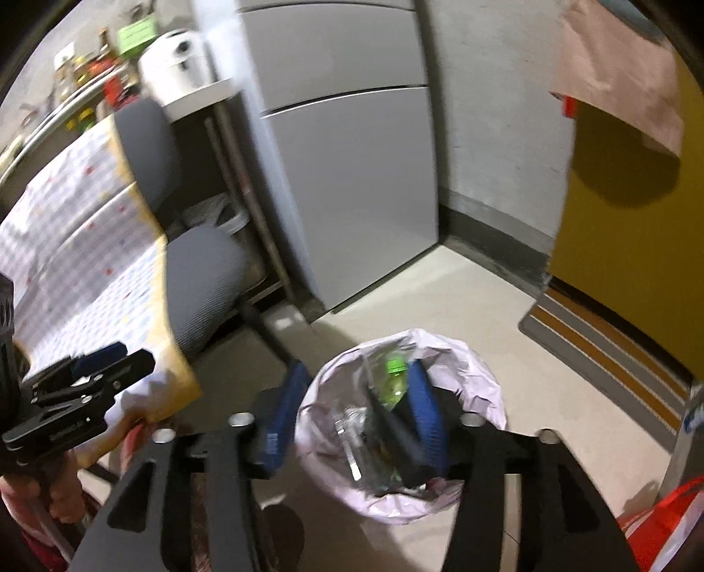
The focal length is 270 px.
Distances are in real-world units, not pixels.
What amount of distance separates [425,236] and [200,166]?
2.969ft

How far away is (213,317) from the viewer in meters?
0.256

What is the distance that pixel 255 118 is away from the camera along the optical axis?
0.498m

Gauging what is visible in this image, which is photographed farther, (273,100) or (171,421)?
(273,100)

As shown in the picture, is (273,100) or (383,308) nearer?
(273,100)

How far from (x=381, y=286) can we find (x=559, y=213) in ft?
2.078

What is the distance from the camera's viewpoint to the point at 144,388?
0.669ft

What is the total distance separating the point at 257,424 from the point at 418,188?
86.0cm

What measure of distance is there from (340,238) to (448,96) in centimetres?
60.0

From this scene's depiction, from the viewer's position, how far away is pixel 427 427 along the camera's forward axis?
0.083 meters

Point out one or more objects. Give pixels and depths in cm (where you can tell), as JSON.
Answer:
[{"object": "green-capped bottle", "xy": [393, 378], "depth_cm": 42.8}, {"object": "trash bag", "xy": [466, 374], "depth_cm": 36.2}, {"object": "striped mat", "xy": [616, 352]}, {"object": "grey refrigerator", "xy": [352, 175], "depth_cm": 64.3}, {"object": "floor", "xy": [440, 290], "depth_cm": 85.5}]

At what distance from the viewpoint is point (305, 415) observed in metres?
0.343

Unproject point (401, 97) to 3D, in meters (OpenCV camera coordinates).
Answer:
(0.125, -0.551, 0.580)

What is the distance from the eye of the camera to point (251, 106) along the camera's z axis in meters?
0.482

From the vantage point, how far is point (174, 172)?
42.8 cm

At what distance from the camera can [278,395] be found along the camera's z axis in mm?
89

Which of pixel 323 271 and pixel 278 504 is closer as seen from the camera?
pixel 278 504

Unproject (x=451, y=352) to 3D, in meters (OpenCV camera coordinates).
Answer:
(0.141, 0.077, 0.377)
